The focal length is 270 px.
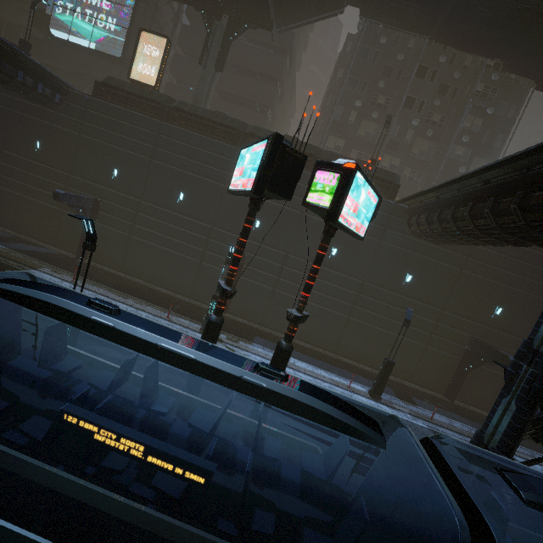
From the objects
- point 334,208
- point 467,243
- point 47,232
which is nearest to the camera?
point 334,208

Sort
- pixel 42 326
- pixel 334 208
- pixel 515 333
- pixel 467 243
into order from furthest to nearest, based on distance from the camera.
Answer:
pixel 515 333 > pixel 467 243 > pixel 42 326 > pixel 334 208

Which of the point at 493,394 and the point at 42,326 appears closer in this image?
the point at 42,326

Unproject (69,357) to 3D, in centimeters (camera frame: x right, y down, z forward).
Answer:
(-388, 166, 523)

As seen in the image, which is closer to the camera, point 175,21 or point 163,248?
point 163,248

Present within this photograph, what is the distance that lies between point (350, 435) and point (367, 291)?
56.6 feet

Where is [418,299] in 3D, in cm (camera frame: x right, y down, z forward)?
(1074, 201, 1981)

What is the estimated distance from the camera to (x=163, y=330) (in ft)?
13.7

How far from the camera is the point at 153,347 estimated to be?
3887 mm

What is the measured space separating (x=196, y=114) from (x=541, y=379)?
23122mm

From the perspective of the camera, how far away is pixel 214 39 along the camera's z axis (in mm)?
21719

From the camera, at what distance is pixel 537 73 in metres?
21.9

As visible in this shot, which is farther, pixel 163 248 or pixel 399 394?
pixel 163 248

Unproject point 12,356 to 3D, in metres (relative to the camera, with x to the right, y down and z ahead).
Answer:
(-4.94, 1.63, 5.18)

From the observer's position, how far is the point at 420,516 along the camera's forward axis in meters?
3.74

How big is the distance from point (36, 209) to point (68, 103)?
334 inches

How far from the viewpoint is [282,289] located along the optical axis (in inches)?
806

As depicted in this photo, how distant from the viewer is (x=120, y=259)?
2167 centimetres

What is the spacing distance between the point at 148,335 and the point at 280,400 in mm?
2113

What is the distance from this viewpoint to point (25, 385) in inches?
191

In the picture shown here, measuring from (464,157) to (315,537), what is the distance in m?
33.8

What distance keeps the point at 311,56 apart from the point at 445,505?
87897 millimetres

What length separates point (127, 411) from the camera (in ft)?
16.1
